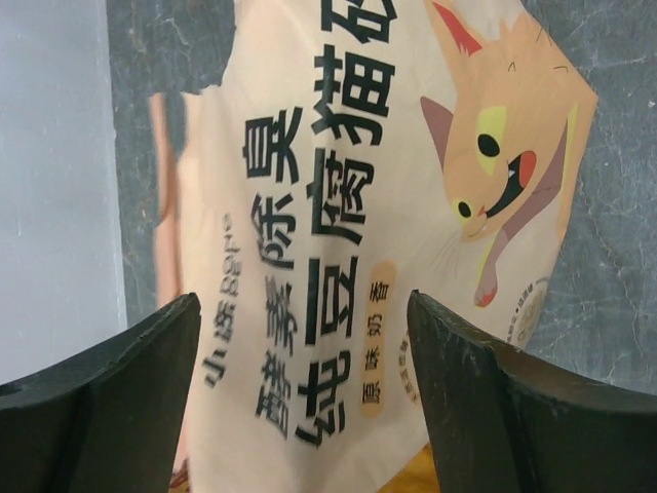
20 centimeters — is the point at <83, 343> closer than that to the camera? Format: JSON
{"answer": false}

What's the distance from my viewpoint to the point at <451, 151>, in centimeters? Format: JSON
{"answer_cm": 16.0}

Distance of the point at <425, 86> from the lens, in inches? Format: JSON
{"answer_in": 5.9}

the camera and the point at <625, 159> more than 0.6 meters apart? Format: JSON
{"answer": false}

